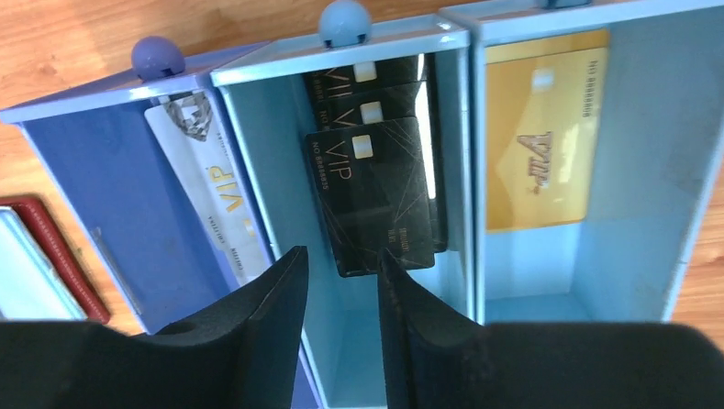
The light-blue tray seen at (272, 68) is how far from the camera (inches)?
4.4 in from the camera.
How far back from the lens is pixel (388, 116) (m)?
Pixel (388, 116) sits about 0.177 m away.
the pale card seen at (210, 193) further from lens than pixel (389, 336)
Yep
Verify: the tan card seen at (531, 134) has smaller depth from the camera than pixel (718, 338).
Yep
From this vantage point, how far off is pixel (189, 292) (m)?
Roughly 0.211 m from the viewpoint.
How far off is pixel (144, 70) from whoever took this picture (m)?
0.145 m or so.
